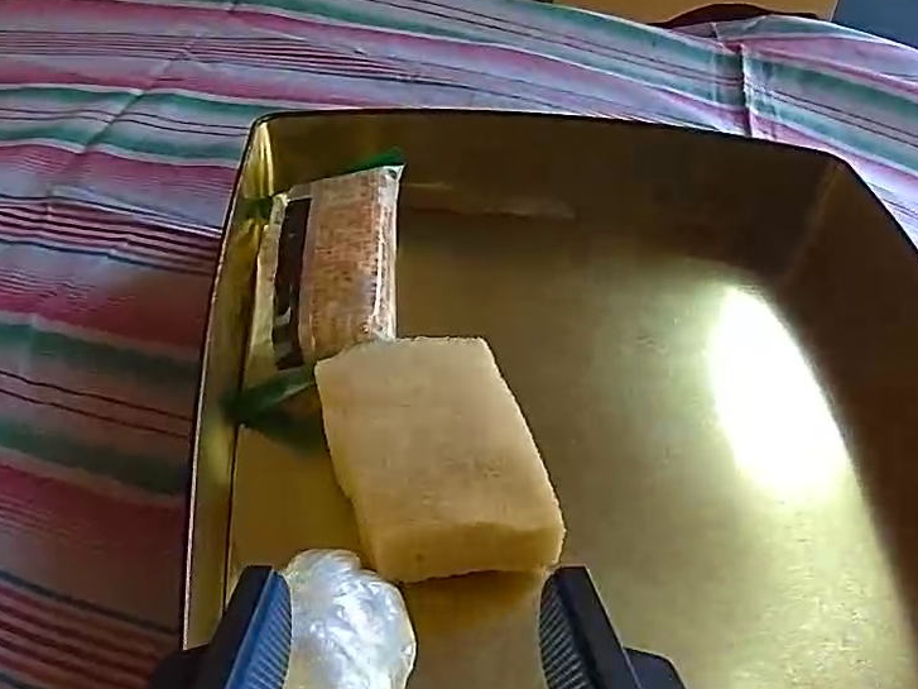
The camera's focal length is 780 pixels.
Q: relative to the wrapped snack packet seen at (337, 274), is the yellow sponge seen at (438, 459) down or up in the photo
(A) down
(B) up
A: A
Q: if the fingers only open to 32mm, is the yellow sponge seen at (438, 459) too wide for them?
(A) No
(B) Yes
A: B
